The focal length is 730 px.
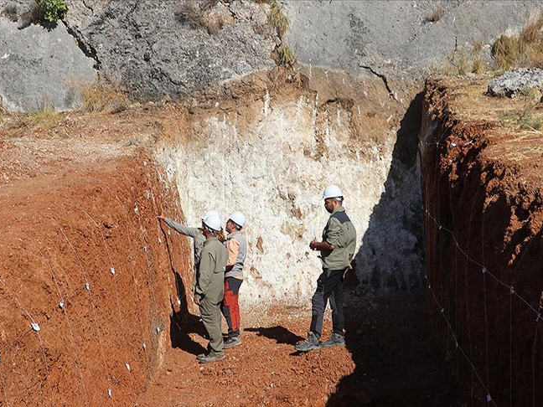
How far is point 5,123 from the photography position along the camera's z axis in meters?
12.7

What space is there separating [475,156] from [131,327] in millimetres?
4299

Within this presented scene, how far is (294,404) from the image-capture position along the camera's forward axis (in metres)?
8.93

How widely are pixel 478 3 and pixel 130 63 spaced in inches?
258

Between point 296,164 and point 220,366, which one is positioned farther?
point 296,164

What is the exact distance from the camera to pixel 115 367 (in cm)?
765

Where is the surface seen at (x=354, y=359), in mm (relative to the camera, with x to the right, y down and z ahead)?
(1047, 1986, 9342)

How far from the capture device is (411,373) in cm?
915

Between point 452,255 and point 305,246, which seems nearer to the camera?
point 452,255

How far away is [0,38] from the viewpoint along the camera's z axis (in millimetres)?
14271

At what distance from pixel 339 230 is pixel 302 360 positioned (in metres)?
1.88

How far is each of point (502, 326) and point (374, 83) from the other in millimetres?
7888

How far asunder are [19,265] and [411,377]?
5.11 m

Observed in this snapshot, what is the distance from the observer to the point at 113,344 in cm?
772

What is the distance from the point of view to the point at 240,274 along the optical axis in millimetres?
9703

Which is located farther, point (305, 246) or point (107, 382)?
point (305, 246)

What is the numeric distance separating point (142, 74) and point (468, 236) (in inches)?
318

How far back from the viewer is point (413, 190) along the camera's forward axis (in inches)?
503

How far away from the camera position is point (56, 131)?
12098 mm

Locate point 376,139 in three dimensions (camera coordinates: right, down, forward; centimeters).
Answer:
(186, -113, 1302)

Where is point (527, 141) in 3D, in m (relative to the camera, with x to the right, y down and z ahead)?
(2.76, -0.66, 7.98)

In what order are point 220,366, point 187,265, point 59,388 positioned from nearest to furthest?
point 59,388, point 220,366, point 187,265

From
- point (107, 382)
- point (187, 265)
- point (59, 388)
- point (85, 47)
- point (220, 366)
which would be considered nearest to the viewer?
point (59, 388)
